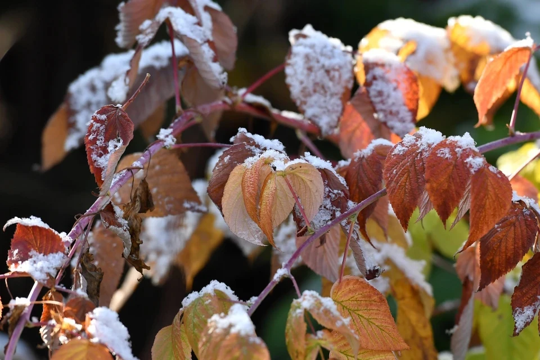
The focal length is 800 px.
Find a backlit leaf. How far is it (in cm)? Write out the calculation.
Position in the image: (367, 314)
Opposite edges: (341, 280), (395, 349)
Span in the image = √((395 − 341)² + (349 − 280)²) = 88 px
Real span ≈ 4.5 cm
Depth = focal length × real span ÷ span in the image = 800 × 4.5 ÷ 88 = 40.9 cm
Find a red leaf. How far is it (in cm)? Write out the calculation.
Position in the image: (409, 171)
Opposite edges: (401, 224), (420, 127)
Span in the image = √((420 − 401)² + (224 − 127)²) = 99 px
Real span ≈ 5.0 cm
Depth = focal length × real span ÷ span in the image = 800 × 5.0 ÷ 99 = 40.4 cm
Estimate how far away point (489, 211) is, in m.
0.383
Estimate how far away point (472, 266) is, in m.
0.496
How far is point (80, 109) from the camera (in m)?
0.609
